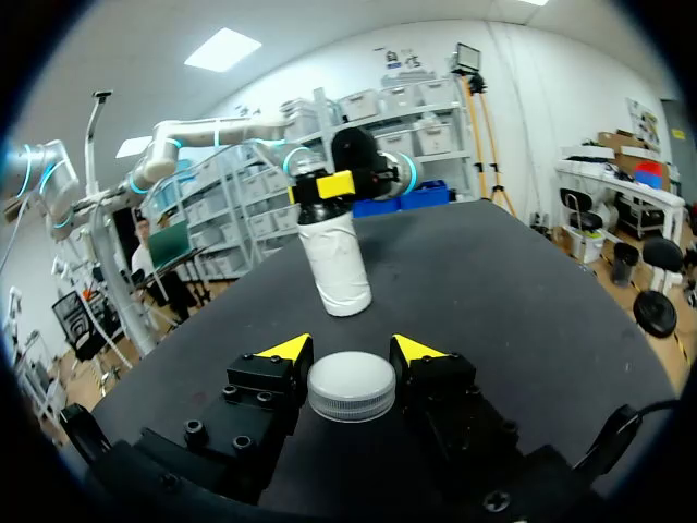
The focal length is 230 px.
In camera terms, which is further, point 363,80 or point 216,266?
point 216,266

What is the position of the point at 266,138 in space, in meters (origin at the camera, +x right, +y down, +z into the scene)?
(-0.288, -0.389, 0.641)

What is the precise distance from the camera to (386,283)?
34.2cm

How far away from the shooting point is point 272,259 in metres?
0.596

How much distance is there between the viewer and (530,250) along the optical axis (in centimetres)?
30.3

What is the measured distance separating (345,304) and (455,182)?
7.270ft

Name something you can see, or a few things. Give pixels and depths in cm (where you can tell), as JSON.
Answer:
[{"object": "bottle", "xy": [335, 260], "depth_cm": 25.3}, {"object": "white ribbed cap", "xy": [351, 388]}]

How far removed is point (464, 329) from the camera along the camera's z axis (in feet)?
0.672

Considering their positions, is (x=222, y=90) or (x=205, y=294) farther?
(x=222, y=90)

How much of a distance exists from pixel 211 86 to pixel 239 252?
2226 millimetres

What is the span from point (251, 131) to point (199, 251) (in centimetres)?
108.6

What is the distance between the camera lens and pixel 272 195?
2.133m

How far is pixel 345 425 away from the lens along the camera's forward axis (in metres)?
0.143

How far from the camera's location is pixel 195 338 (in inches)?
11.90

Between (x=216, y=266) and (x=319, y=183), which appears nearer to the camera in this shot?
(x=319, y=183)

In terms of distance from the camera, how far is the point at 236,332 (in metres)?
0.299

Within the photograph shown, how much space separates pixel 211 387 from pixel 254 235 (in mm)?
2328

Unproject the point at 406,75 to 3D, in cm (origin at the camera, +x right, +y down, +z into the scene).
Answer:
(53.0, -184.1, 173.8)
